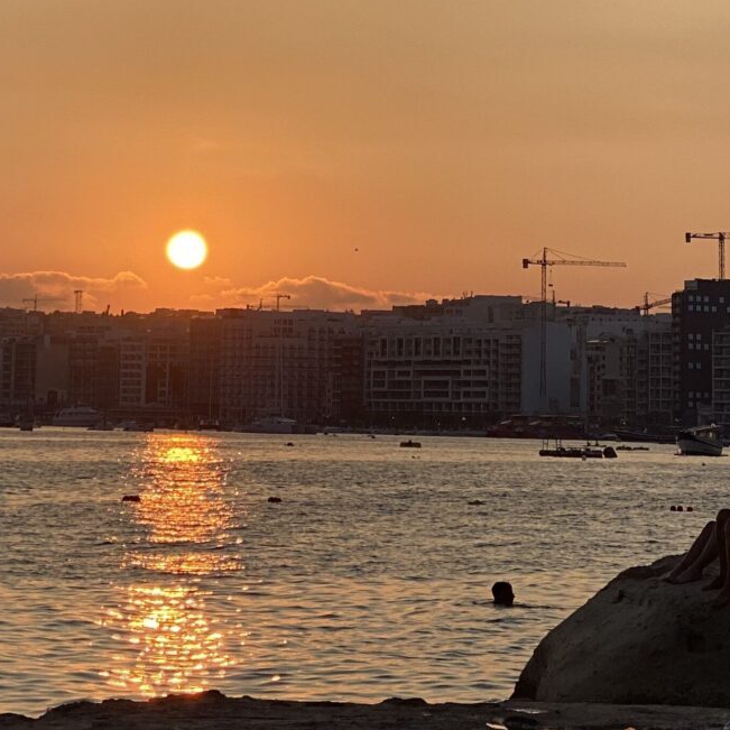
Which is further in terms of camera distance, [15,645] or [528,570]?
[528,570]

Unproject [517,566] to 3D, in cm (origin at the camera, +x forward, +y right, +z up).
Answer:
(3924, 304, -402)

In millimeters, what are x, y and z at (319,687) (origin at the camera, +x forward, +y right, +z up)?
(20154, -479, -3302)

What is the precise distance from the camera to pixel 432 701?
58.3 ft

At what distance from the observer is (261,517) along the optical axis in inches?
2451

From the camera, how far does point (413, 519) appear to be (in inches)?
2362

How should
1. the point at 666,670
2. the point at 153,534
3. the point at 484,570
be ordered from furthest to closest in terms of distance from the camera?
the point at 153,534, the point at 484,570, the point at 666,670

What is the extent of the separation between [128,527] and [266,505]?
17632 millimetres

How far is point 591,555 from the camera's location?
44.0 meters

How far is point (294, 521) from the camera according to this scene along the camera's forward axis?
59.3 meters

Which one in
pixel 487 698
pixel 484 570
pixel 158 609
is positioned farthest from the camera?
pixel 484 570

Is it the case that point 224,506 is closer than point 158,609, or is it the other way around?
point 158,609

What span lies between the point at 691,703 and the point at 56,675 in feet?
30.1

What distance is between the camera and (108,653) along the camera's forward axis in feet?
77.4

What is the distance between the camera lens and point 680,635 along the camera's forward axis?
1449 cm

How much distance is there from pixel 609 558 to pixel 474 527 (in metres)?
12.3

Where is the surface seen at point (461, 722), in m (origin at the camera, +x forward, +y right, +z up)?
(11.64, 0.56, -2.10)

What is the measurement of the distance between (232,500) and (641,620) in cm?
6145

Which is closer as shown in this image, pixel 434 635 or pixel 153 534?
pixel 434 635

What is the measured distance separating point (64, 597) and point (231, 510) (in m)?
35.8

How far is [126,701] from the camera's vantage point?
41.9 ft

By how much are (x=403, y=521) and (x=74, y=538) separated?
1284 cm

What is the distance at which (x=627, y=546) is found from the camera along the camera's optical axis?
48.9 m
